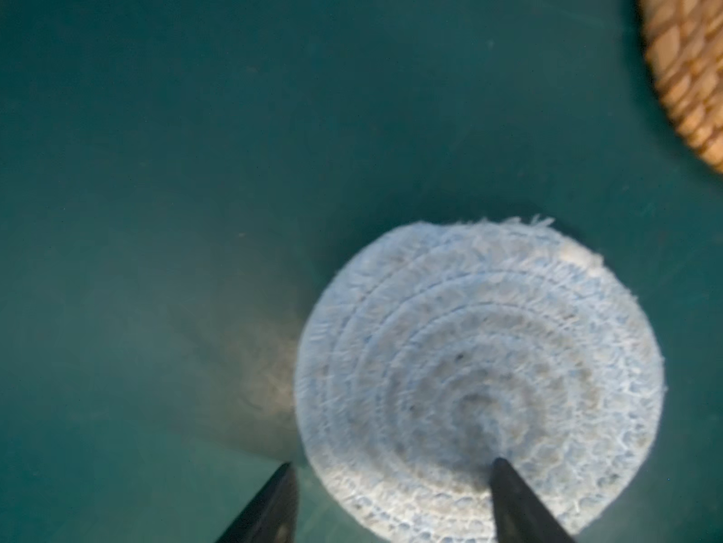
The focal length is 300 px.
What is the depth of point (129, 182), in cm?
8.1
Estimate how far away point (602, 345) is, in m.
0.085
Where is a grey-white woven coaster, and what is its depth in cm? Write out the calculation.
Pixel: (481, 367)
Endpoints: (295, 390), (663, 372)
Apparent span = sqrt((663 - 295)**2 + (390 - 372)**2) = 368 px
Physical span ~ 10.8 cm
Depth = focal length * physical span / apparent span = 300 * 10.8 / 368 = 8.8 cm
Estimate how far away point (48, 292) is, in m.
0.089
